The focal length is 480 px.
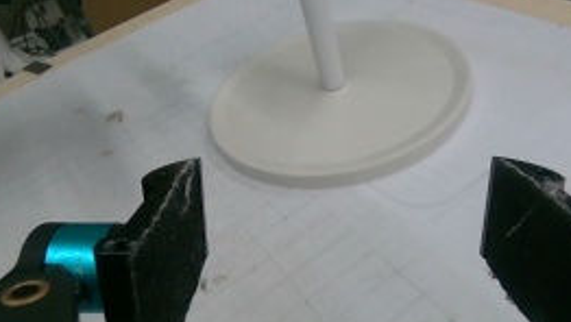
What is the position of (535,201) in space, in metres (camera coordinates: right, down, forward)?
(0.044, 0.007, 0.083)

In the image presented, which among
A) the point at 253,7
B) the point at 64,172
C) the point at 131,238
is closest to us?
the point at 131,238

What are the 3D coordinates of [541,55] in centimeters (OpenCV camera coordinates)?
(19.7, -8.1, 36.0)

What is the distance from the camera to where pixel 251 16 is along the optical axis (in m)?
0.55

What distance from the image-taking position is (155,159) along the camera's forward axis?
0.38 metres

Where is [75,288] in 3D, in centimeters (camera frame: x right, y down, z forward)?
(-3.1, 1.9, 6.9)

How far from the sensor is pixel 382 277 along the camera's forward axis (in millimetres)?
251

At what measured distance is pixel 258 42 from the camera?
492 millimetres

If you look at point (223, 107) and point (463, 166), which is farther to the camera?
point (223, 107)

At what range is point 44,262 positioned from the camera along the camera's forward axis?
7.4cm

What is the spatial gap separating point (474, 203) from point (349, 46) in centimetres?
20.1

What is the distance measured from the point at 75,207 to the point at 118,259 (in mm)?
324

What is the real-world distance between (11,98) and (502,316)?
1.777ft

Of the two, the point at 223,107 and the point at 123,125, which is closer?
the point at 223,107

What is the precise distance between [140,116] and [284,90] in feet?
0.47

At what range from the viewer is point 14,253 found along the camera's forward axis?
34.1 cm

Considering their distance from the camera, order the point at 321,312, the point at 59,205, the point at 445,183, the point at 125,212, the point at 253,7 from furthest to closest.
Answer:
the point at 253,7, the point at 59,205, the point at 125,212, the point at 445,183, the point at 321,312

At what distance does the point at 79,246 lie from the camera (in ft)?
0.25

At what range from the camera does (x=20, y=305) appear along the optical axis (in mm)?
62

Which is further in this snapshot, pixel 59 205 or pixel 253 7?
pixel 253 7

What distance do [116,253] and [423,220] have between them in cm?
23.0

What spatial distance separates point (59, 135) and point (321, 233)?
0.29m

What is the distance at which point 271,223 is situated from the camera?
11.80 inches
